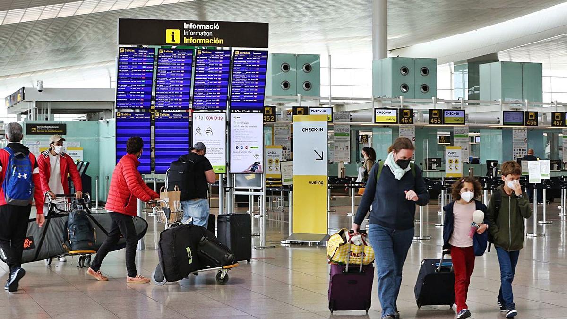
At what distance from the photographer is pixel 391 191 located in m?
5.78

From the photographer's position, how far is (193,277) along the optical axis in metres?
8.36

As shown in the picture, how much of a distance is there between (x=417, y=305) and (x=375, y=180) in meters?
1.31

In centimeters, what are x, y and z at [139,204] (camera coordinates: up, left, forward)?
(-71, 225, 1153)

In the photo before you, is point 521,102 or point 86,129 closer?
point 521,102

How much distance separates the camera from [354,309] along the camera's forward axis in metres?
6.21

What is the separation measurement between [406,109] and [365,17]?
1103 cm

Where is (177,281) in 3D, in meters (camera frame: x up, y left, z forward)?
(-1.32, 1.15, 7.98)

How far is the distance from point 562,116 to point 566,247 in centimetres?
609

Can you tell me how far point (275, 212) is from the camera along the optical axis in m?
19.5

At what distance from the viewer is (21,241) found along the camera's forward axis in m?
7.34

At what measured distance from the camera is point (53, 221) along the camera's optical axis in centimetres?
881

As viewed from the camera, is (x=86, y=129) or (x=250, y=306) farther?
(x=86, y=129)

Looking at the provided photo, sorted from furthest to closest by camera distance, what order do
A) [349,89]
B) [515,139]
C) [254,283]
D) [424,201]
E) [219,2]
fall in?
1. [349,89]
2. [219,2]
3. [515,139]
4. [254,283]
5. [424,201]

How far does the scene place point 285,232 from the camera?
14.0m

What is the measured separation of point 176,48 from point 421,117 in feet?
24.5

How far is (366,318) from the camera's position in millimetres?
6078

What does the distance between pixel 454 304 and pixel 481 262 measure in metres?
3.11

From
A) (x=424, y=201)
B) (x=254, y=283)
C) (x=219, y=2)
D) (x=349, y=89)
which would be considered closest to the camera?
(x=424, y=201)

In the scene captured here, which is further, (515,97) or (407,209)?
(515,97)

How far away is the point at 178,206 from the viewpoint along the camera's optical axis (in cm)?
801

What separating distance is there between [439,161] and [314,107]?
5119 millimetres

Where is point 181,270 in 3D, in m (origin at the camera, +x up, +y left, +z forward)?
(-1.12, 1.04, 7.47)
